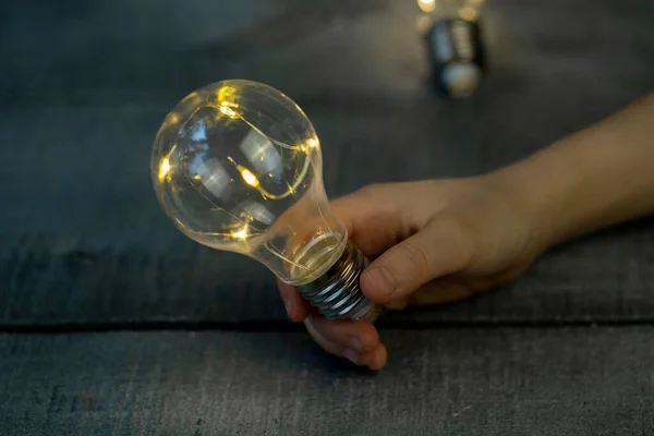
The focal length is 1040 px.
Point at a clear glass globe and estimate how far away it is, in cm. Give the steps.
Position in the image: (249, 178)
Edges: (181, 101), (325, 269)
Size in the image = √((325 − 181)² + (269 − 101)²) = 221 px
True size ≈ 7.8 cm
Distance = focal length × true size / size in the image = 1040 × 7.8 / 221 = 36.7 cm
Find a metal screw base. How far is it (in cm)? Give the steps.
Position in the image: (341, 289)
Edges: (334, 318), (352, 243)
Size in the image = √((352 − 334)² + (318 − 243)²) = 77 px
True size ≈ 2.9 cm
Distance = focal length × true size / size in the image = 1040 × 2.9 / 77 = 39.2 cm
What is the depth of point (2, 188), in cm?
49.5
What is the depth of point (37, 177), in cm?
49.8
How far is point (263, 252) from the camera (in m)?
0.388
